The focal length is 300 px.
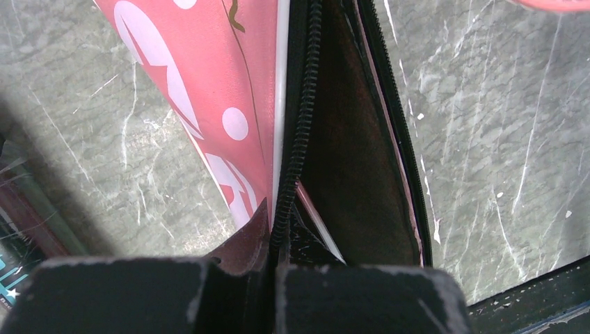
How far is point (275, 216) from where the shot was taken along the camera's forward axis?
0.337ft

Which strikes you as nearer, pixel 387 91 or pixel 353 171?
pixel 387 91

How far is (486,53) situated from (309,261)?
33.1 centimetres

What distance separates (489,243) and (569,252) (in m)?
0.123

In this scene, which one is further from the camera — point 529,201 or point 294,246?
point 529,201

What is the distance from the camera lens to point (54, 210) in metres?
0.245

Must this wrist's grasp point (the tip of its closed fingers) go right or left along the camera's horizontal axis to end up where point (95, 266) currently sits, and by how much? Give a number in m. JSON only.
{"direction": "left", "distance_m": 0.017}

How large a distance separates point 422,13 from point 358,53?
0.219 m

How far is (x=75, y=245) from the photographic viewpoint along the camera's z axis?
0.254 metres

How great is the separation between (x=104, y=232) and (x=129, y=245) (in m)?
0.026

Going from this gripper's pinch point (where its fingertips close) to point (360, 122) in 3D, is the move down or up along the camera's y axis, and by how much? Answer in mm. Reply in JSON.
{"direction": "up", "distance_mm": 39}

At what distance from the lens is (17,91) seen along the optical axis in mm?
245

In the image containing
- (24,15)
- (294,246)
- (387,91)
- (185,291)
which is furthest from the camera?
(24,15)

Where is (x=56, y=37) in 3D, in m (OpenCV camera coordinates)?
(-0.193, -0.107, 0.241)

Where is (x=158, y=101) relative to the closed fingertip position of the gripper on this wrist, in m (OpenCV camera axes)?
(-0.114, -0.077, 0.115)

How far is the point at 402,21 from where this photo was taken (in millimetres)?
283

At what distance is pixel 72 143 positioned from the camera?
26.1cm

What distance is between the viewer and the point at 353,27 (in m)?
0.111

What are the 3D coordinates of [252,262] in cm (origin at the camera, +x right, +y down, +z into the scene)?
(-1.0, 2.3, 7.4)

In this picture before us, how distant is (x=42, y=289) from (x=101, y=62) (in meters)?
0.276

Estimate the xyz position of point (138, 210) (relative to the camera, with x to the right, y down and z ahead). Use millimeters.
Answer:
(-147, 39, 283)

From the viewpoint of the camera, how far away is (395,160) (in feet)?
0.485

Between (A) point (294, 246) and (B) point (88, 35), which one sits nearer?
(A) point (294, 246)

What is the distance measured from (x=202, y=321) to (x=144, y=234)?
0.290 m

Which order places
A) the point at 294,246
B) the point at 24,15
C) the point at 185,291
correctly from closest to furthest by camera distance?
the point at 185,291 < the point at 294,246 < the point at 24,15

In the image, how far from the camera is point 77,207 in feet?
0.898

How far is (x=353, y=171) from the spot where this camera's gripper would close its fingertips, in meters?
0.042
